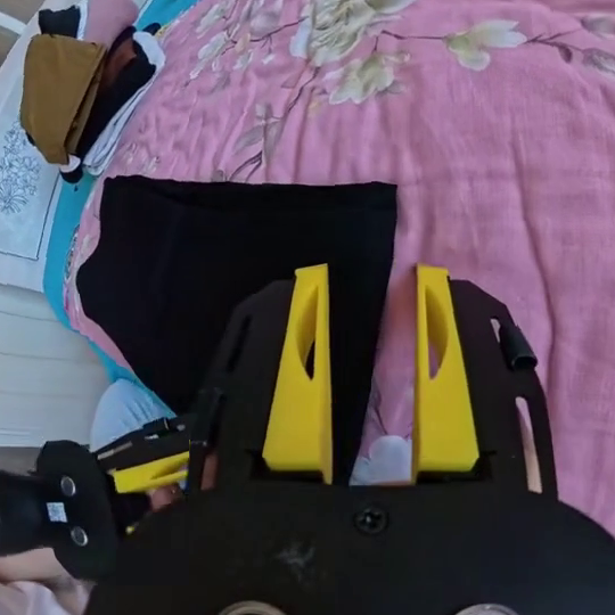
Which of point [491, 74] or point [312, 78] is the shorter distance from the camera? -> point [491, 74]
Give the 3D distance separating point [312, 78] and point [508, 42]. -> 0.159 m
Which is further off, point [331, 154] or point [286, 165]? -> point [286, 165]
